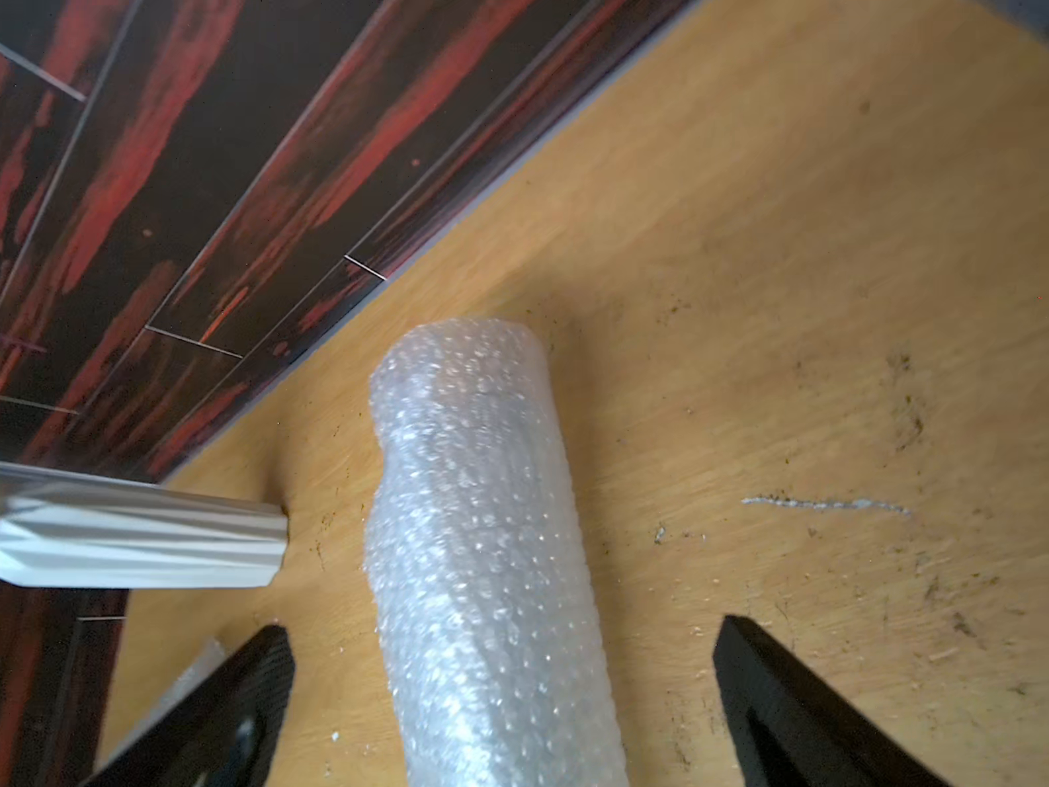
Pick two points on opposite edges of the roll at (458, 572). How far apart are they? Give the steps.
Actual size ≈ 10.9 cm
Endpoints: (371, 590), (583, 547)
Size in the image = √((583 - 371)² + (590 - 547)²) = 216 px
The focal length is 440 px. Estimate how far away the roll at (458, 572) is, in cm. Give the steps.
Depth = focal length × actual size / size in the image = 440 × 10.9 / 216 = 22.2 cm
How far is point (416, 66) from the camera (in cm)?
36.8
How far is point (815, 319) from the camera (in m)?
0.23
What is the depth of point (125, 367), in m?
0.58
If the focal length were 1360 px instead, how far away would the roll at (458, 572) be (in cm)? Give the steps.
Depth = focal length × actual size / size in the image = 1360 × 10.9 / 216 = 68.6 cm
